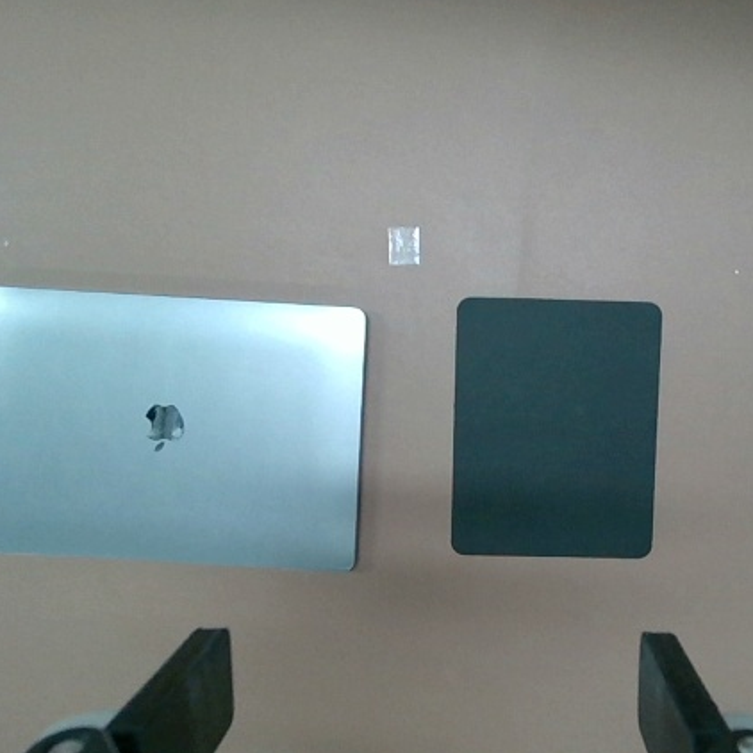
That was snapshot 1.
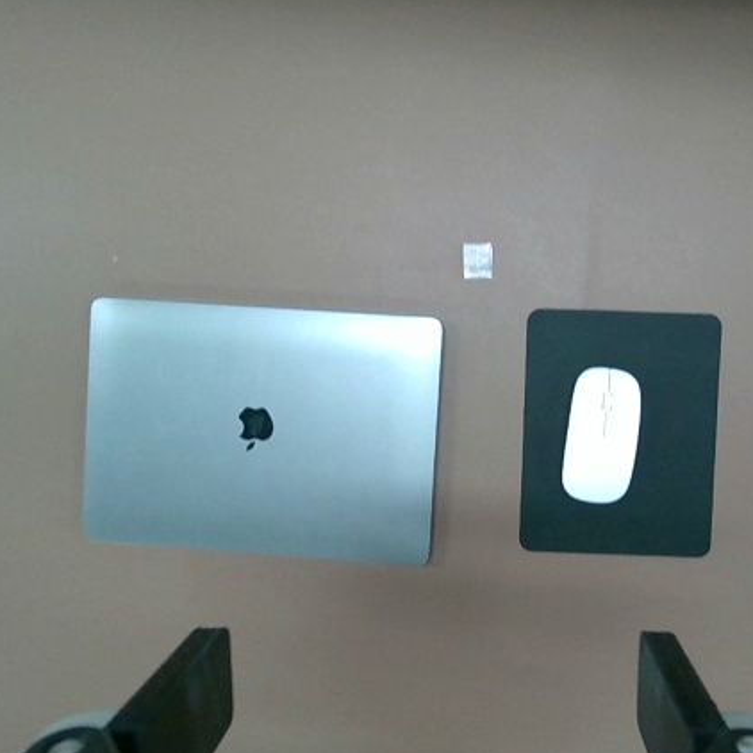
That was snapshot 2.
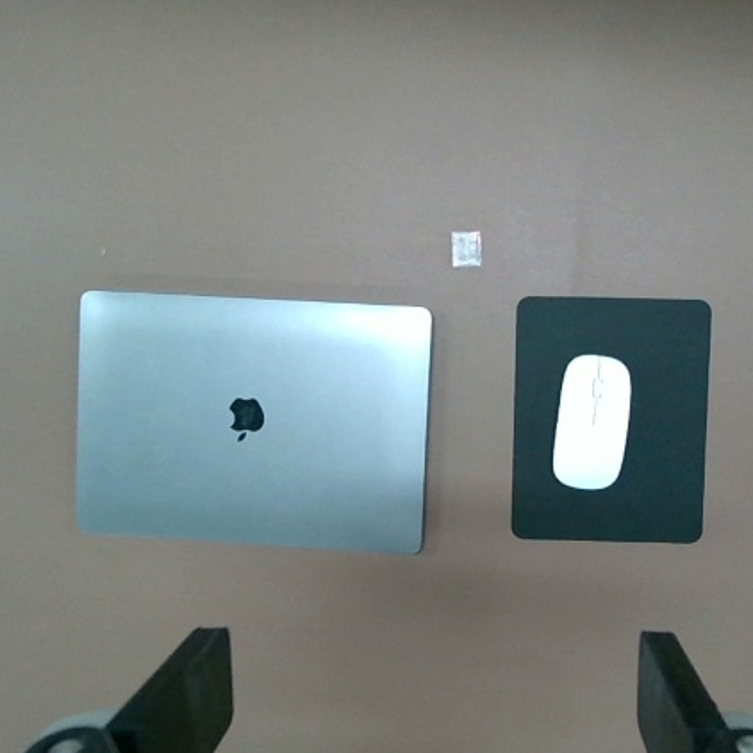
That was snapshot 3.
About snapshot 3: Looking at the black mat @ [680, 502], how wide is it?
~16.5 cm
